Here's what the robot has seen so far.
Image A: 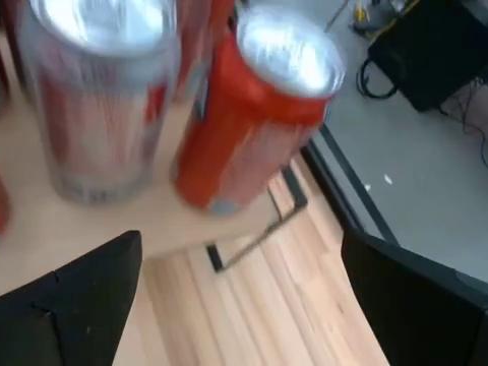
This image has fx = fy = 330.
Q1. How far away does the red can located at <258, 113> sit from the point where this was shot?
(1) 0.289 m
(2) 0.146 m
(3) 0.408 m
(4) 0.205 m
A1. (2) 0.146 m

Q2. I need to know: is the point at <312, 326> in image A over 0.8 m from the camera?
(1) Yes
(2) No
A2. (2) No

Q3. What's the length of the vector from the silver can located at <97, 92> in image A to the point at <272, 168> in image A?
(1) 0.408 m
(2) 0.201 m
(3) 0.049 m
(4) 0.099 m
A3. (4) 0.099 m

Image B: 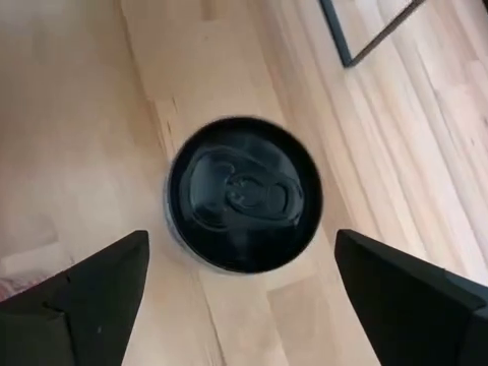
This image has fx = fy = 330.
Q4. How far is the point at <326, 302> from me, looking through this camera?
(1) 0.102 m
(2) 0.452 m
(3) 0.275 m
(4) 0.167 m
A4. (3) 0.275 m

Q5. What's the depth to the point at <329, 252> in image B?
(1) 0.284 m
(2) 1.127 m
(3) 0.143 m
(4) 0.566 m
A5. (1) 0.284 m

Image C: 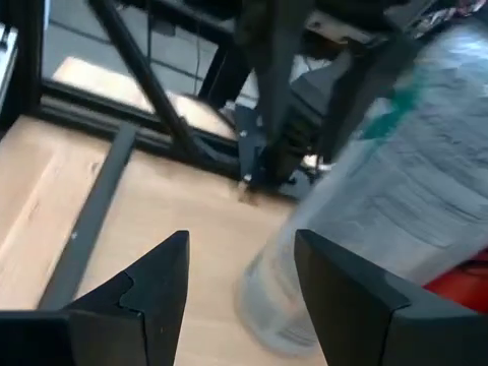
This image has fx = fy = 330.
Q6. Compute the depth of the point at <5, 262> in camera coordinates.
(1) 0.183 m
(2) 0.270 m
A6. (2) 0.270 m

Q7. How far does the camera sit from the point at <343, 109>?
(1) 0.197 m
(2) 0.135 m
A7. (1) 0.197 m

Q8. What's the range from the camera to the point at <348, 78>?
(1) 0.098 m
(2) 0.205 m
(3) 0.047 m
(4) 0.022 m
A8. (2) 0.205 m

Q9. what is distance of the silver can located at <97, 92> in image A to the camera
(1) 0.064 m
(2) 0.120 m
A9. (2) 0.120 m

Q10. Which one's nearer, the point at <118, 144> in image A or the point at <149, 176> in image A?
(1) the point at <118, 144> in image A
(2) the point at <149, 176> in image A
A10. (1) the point at <118, 144> in image A

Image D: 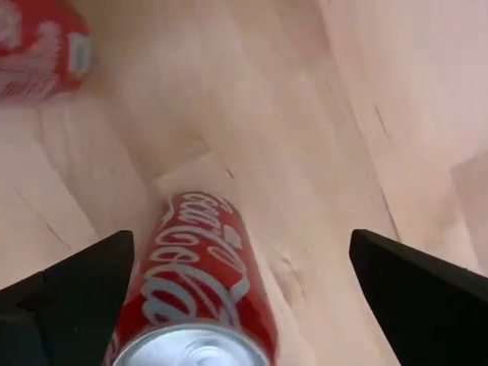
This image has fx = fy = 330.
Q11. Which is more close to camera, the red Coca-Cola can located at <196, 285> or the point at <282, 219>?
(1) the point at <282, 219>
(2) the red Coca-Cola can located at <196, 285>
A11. (2) the red Coca-Cola can located at <196, 285>

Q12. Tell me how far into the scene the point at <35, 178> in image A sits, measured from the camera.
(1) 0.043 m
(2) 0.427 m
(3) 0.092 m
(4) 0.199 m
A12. (4) 0.199 m

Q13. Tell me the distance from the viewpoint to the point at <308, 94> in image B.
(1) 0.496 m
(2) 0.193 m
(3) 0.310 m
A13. (3) 0.310 m

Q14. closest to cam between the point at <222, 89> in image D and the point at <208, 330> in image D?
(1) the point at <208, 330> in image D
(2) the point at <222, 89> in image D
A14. (1) the point at <208, 330> in image D

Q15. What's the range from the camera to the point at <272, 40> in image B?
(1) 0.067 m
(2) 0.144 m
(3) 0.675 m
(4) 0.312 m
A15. (4) 0.312 m

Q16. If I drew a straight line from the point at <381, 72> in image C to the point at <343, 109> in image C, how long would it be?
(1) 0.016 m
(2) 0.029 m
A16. (2) 0.029 m

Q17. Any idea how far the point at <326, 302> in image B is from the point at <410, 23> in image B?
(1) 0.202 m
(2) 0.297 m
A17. (2) 0.297 m

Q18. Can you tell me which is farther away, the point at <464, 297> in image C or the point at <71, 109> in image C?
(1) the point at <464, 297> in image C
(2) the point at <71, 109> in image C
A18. (2) the point at <71, 109> in image C

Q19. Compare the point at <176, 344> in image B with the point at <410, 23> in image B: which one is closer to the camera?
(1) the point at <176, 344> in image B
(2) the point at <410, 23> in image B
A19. (1) the point at <176, 344> in image B

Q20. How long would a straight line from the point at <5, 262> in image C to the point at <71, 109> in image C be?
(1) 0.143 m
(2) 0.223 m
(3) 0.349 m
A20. (2) 0.223 m

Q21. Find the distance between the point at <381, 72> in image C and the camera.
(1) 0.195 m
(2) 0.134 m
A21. (1) 0.195 m

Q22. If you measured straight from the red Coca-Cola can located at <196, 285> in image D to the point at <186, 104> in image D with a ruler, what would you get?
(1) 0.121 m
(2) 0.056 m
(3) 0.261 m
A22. (1) 0.121 m

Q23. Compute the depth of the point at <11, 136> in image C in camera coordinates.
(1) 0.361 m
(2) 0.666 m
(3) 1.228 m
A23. (1) 0.361 m

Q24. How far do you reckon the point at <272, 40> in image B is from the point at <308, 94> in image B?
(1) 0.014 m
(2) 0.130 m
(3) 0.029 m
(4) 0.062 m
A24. (4) 0.062 m

